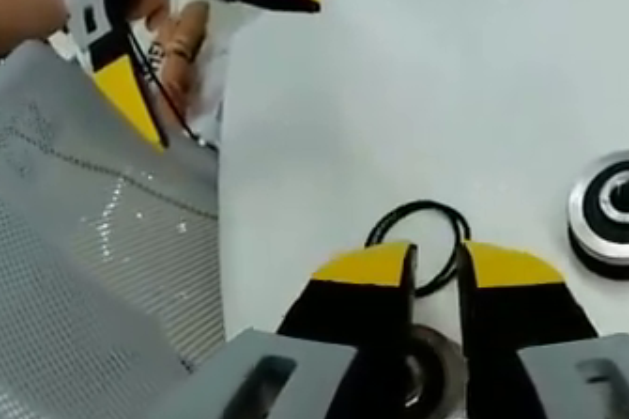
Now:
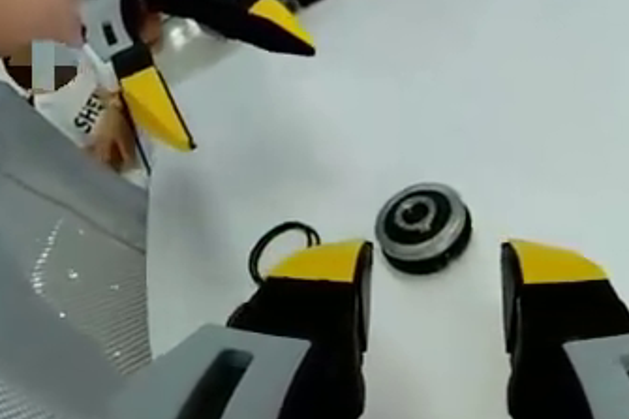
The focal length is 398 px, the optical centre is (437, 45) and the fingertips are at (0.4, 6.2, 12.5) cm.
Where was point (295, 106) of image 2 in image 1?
[361, 52]
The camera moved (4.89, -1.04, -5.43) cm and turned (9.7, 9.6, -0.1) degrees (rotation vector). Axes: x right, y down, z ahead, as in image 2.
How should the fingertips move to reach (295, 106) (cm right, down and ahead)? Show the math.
Match in image 1: (361, 52)
Lens distortion: too large to triangulate
Estimated depth ≈ 33.3 cm
Right of the camera ≈ -12.5 cm
Down from the camera ≈ 5.4 cm
Offset = (right, down, depth) - fingertips = (-12.5, 5.4, 33.3) - (0.4, 6.2, 12.5) = (-12.9, -0.8, 20.8) cm
Between the fingers? no
